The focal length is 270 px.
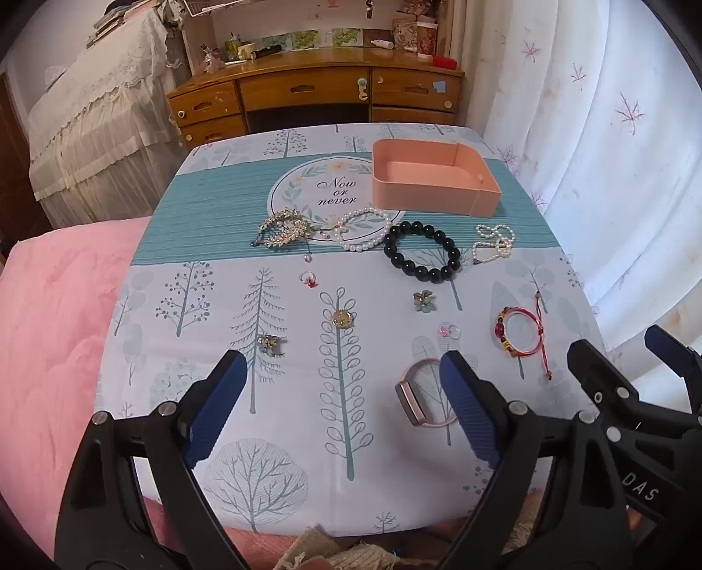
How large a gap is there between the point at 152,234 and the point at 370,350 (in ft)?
1.257

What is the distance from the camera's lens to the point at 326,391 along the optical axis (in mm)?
230

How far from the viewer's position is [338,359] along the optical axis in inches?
9.72

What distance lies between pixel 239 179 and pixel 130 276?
0.243m

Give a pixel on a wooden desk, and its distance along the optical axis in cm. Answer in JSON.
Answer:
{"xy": [316, 92], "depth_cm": 82.5}

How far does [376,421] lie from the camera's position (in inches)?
8.35

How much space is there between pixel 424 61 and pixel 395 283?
1.011 m

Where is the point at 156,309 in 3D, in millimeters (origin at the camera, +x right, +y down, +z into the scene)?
(-238, 43, 281)

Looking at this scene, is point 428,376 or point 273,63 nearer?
point 428,376

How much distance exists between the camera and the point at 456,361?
10.0 centimetres

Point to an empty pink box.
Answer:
(432, 180)

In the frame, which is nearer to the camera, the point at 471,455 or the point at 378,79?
the point at 471,455

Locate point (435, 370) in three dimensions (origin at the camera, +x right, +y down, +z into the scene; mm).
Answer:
(88, 90, 235)

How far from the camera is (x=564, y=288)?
276 millimetres

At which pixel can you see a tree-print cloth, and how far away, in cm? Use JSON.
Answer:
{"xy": [307, 416], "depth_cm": 21.7}

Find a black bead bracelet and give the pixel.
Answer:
(422, 256)

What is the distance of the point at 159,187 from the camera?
1.026 m

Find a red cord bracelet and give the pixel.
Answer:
[522, 330]

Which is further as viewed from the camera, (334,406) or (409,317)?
(409,317)

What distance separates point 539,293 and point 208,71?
142.3 cm

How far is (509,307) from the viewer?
0.268m

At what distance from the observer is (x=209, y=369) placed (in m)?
0.241

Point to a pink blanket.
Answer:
[52, 328]
